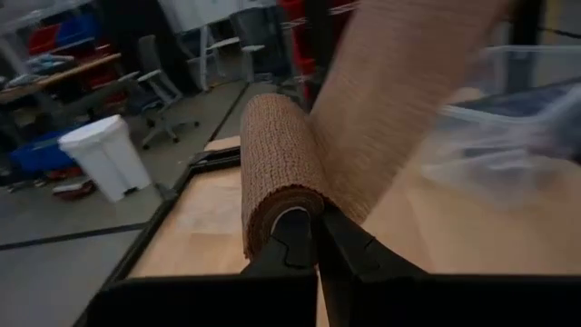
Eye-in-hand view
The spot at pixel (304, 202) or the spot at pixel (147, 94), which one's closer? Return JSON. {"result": "spot at pixel (304, 202)"}
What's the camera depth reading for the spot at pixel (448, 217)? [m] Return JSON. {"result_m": 0.418}
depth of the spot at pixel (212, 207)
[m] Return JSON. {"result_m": 0.596}
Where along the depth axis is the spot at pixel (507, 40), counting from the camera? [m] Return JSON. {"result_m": 0.525}
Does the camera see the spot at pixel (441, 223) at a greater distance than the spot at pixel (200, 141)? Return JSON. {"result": false}
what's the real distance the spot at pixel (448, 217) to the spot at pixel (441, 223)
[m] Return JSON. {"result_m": 0.017}
